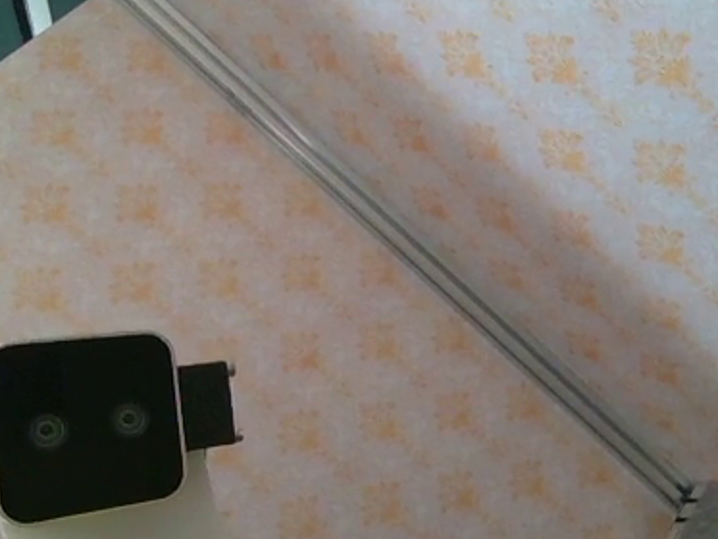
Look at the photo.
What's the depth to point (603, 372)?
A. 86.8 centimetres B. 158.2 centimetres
A
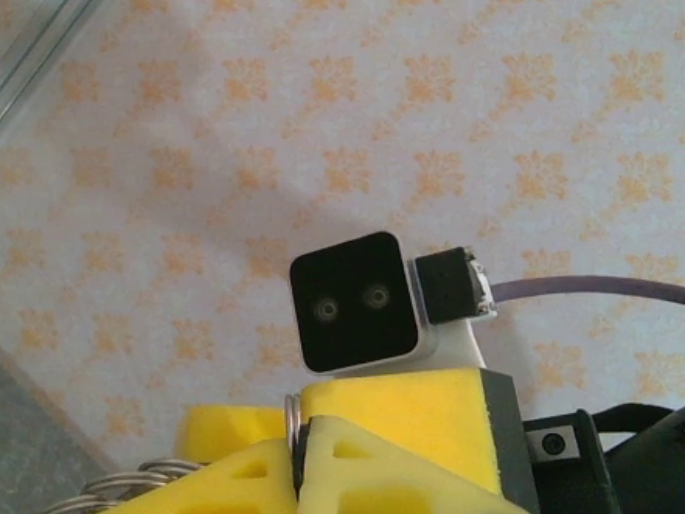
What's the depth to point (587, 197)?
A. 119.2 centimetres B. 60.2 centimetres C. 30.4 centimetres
B
